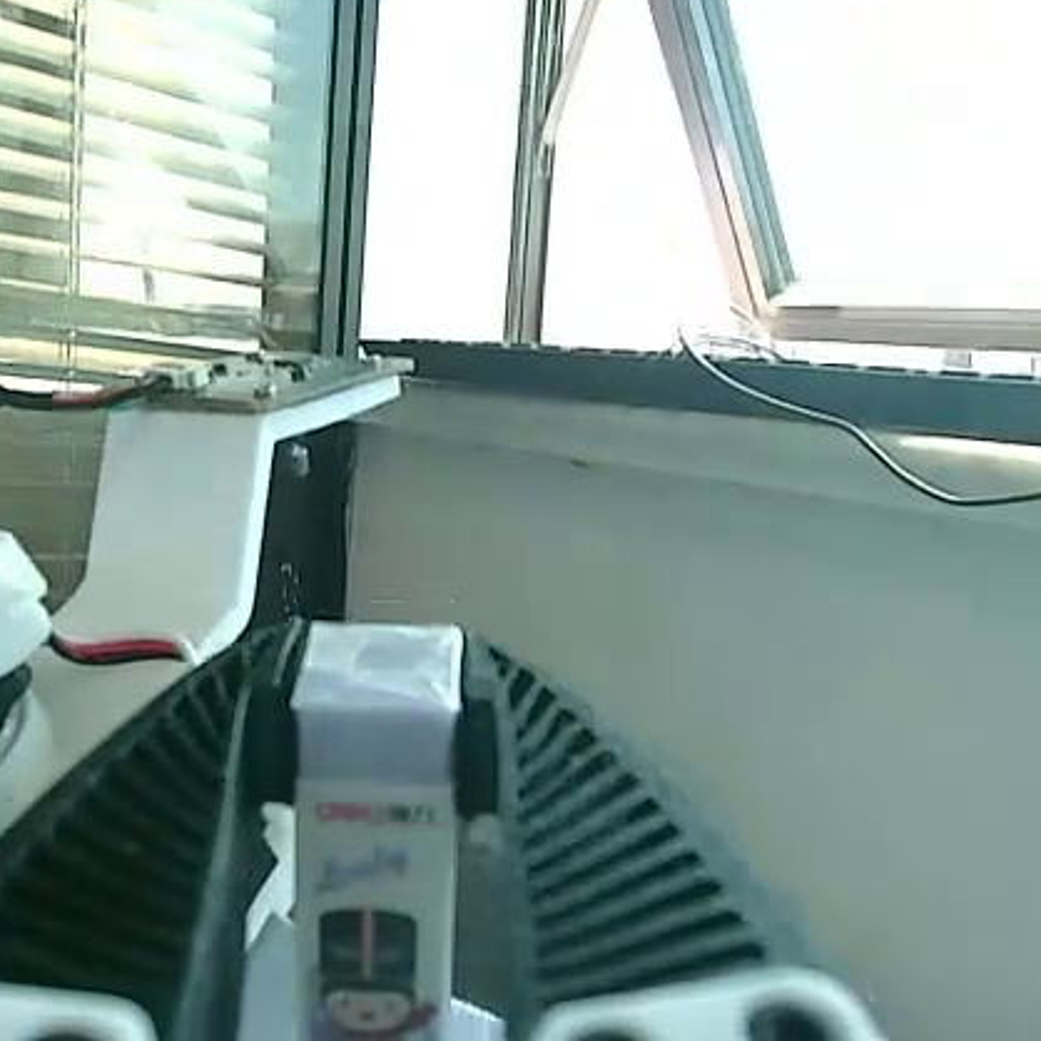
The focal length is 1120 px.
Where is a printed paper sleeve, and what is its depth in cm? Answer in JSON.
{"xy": [374, 805], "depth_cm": 11.6}
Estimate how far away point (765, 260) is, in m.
1.024
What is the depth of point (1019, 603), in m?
0.440
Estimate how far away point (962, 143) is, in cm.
85.8
